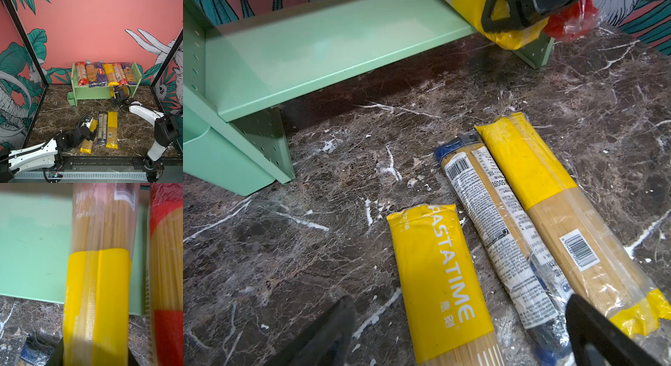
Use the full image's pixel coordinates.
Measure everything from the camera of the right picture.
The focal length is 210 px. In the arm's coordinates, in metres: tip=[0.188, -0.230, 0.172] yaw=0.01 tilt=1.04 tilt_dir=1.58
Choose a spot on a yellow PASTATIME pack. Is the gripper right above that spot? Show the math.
Yellow PASTATIME pack: at (439, 279)
Spot straight below the gripper: (456, 321)
Error right in the picture ≈ -0.018 m
Error up in the picture ≈ 0.035 m
Picture right, in the arm's axes = (cos(yaw), sin(yaw)) = (cos(0.01), sin(0.01)) = (1.000, 0.010)
Picture up, in the arm's axes = (-sin(yaw), cos(yaw)) = (-0.010, 1.000)
Move = error right · picture right + error up · picture up = -0.018 · (1.000, 0.010) + 0.035 · (-0.010, 1.000) = (-0.018, 0.035) m
Target = tip + move = (0.188, -0.230) + (-0.018, 0.035) = (0.170, -0.195) m
Length of the move = √((-0.018)² + 0.035²) = 0.039 m
Lined up (within 0.02 m)? 0.039 ≥ 0.02, so no
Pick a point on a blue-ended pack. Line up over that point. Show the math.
Blue-ended pack: at (499, 211)
Spot straight below the gripper: (456, 321)
Error right in the picture ≈ 0.053 m
Error up in the picture ≈ 0.105 m
Picture right, in the arm's axes = (cos(yaw), sin(yaw)) = (cos(0.01), sin(0.01)) = (1.000, 0.010)
Picture up, in the arm's axes = (-sin(yaw), cos(yaw)) = (-0.010, 1.000)
Move = error right · picture right + error up · picture up = 0.053 · (1.000, 0.010) + 0.105 · (-0.010, 1.000) = (0.052, 0.106) m
Target = tip + move = (0.188, -0.230) + (0.052, 0.106) = (0.240, -0.124) m
Length of the move = √(0.052² + 0.106²) = 0.118 m
Lined up already (within 0.02 m)? 0.118 ≥ 0.02, so no
